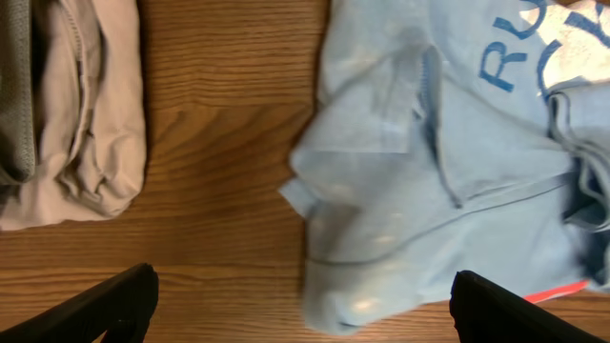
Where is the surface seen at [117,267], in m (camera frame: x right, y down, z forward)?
(-0.154, 0.078, 0.251)

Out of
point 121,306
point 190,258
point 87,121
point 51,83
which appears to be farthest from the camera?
point 190,258

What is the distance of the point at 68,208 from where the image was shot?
0.204m

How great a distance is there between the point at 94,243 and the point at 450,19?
1.042 feet

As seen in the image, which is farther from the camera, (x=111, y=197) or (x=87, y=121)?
(x=111, y=197)

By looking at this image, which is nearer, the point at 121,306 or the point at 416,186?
the point at 121,306

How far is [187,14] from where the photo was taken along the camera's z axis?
22.0 cm

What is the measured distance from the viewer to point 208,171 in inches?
9.32

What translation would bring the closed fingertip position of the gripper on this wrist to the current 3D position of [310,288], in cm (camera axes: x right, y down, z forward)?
(0.4, 5.7, 14.7)

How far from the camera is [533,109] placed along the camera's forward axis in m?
0.217

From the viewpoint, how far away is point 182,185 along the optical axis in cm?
23.9

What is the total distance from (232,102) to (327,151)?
79 millimetres

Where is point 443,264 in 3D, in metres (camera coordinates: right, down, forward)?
(0.100, 0.067, 0.225)

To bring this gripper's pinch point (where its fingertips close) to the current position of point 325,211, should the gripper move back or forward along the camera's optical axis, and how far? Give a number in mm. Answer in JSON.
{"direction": "forward", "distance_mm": 137}

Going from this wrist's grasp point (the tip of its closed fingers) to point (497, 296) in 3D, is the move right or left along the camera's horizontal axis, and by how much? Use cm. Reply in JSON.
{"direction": "right", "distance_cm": 4.8}

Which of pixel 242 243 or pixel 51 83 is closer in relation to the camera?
pixel 51 83

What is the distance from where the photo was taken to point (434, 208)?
22.0 cm

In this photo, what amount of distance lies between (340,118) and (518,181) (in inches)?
5.34

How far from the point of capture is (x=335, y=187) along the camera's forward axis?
0.735 feet

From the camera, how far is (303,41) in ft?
0.724

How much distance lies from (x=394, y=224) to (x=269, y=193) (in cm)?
9.5

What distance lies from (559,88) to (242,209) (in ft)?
0.799

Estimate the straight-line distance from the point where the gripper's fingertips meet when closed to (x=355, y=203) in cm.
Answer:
13.2

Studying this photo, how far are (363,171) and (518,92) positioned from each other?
0.122 meters

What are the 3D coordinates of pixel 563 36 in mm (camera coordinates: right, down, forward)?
(177, -93, 211)

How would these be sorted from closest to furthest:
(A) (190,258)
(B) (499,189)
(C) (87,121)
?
(C) (87,121) < (B) (499,189) < (A) (190,258)

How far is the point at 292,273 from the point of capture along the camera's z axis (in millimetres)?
247
